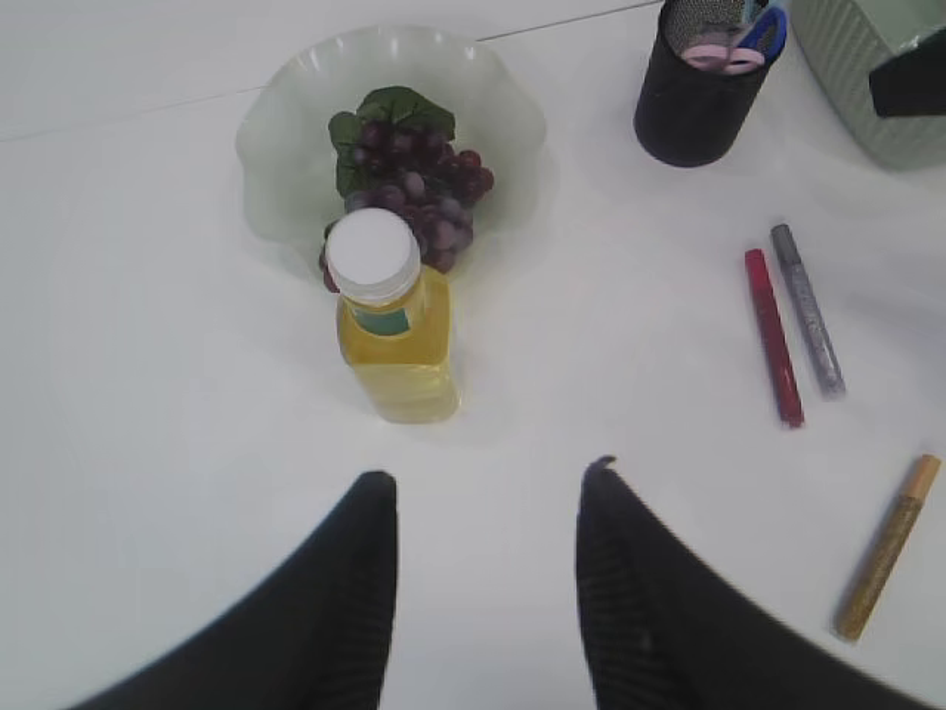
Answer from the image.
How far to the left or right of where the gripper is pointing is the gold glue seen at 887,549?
245 mm to the right.
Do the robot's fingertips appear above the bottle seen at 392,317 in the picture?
No.
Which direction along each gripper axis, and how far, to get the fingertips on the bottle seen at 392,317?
43 mm to the left, 45 mm down, 224 mm forward.
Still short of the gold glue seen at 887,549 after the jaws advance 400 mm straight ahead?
No.
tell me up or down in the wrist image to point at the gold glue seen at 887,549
Down.
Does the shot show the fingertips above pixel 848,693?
Yes.
